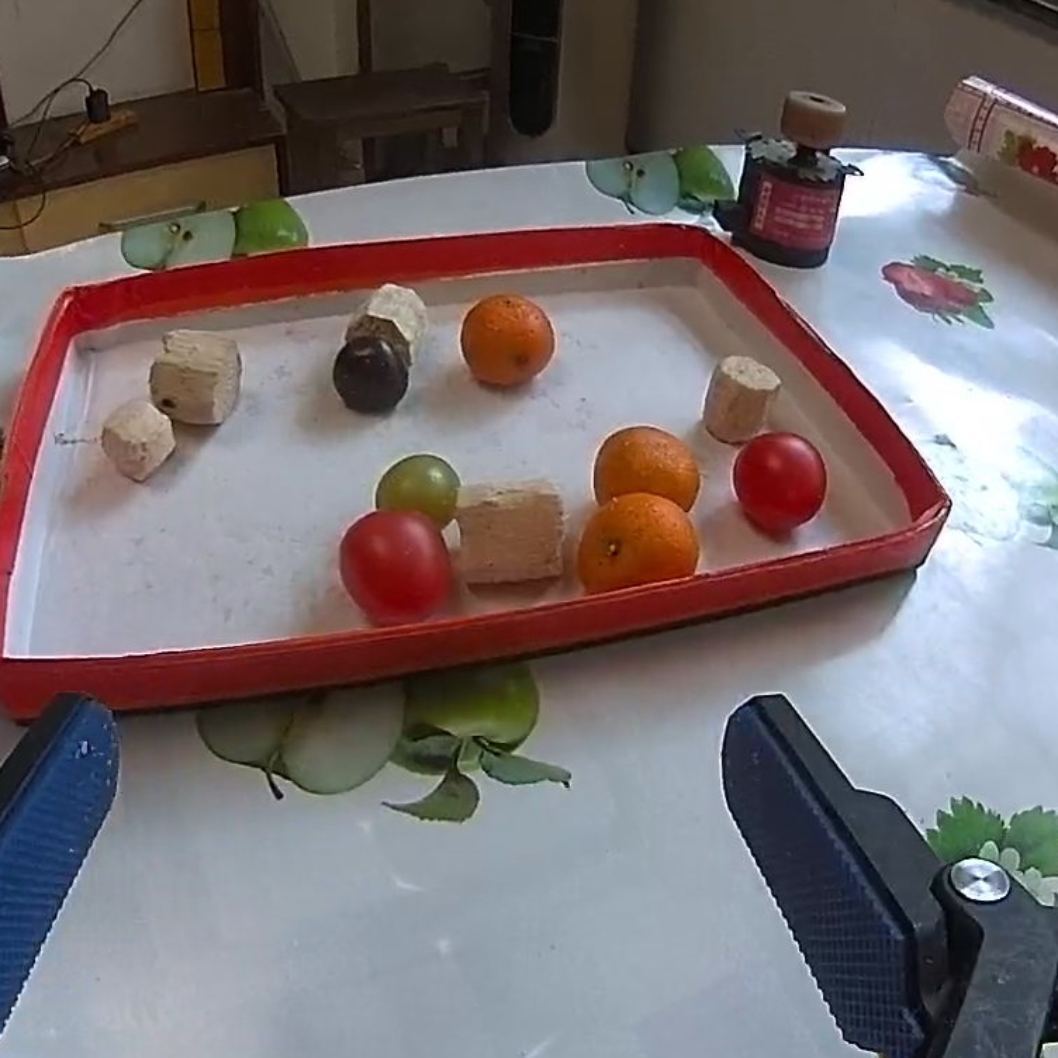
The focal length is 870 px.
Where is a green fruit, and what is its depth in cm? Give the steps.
Location: (474, 701)
Edges: (405, 705), (538, 705)
Size in pixels = 538 - 405 = 133 px
Physical size ~ 3.6 cm
Depth = focal length * physical size / size in pixels = 870 * 3.6 / 133 = 23.5 cm
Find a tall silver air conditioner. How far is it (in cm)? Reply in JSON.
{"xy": [576, 27], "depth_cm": 181.3}
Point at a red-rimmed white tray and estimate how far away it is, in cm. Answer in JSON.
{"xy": [185, 587], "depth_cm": 26.0}
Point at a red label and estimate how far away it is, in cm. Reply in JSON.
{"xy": [795, 211], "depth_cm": 40.9}
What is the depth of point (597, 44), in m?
1.86
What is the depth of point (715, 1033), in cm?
15.7
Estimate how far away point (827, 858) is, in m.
0.08
